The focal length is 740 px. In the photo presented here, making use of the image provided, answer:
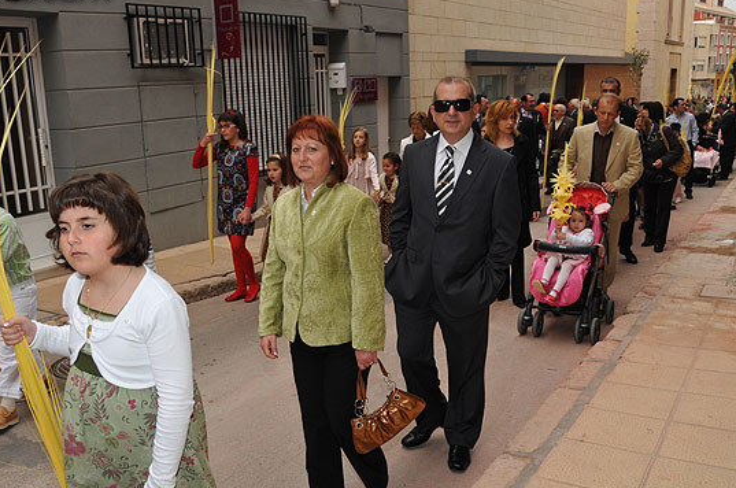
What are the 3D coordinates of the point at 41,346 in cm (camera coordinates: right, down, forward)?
(-115, 36, 257)

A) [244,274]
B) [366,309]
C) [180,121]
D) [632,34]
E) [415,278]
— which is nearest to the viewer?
[366,309]

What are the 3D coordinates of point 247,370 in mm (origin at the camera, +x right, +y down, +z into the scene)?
(-974, 1024, 5957)

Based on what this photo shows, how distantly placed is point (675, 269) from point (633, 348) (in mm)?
3244

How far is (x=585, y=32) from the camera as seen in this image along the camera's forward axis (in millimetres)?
28318

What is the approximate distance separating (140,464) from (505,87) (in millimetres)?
20828

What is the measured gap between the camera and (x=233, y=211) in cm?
777

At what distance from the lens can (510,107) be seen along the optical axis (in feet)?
23.1

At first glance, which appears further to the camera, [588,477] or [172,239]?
[172,239]

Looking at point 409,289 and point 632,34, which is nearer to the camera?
point 409,289

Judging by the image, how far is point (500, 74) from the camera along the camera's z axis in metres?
21.6

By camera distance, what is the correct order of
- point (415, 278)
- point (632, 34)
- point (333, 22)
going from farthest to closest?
1. point (632, 34)
2. point (333, 22)
3. point (415, 278)

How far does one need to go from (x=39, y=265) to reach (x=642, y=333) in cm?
678

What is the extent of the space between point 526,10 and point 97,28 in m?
16.2

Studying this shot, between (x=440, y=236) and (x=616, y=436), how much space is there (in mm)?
1586

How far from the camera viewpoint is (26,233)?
8.82 metres

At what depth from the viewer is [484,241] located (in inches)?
158

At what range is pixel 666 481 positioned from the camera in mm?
3805

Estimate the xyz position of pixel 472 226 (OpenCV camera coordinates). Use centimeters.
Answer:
(55, -9, 395)

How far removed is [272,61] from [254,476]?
30.2 ft

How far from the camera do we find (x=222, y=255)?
999 centimetres

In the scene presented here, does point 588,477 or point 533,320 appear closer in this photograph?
point 588,477

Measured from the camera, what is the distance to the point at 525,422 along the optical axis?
487cm
